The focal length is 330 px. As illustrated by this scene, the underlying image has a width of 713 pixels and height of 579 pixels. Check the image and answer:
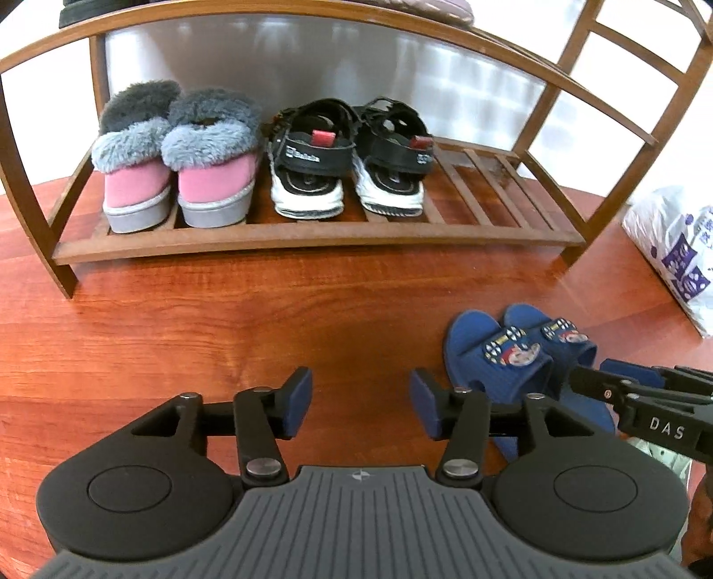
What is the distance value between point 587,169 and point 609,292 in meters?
0.35

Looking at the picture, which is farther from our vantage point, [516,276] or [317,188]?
[516,276]

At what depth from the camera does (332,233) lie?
0.30m

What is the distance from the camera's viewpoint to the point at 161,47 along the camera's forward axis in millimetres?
265

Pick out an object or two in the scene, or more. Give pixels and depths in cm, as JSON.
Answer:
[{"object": "reddish wood floor", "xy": [177, 338], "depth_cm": 26.0}, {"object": "wooden shoe rack", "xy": [311, 236], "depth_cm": 29.4}]

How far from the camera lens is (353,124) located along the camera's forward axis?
0.30 meters

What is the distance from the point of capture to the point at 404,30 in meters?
0.16

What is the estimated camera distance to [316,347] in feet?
0.95

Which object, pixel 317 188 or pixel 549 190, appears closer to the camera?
pixel 317 188

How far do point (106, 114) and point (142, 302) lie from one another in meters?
0.19

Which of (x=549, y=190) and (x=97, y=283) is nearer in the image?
(x=97, y=283)

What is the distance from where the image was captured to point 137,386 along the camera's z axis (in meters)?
0.22

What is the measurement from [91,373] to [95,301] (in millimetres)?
78

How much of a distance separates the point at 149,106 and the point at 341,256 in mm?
256

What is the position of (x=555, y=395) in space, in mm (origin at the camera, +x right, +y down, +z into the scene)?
(189, 101, 280)

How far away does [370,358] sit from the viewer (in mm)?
295

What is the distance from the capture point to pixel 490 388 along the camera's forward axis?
0.847 feet

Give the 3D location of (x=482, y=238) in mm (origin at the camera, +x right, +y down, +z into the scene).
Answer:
(133, -61, 357)
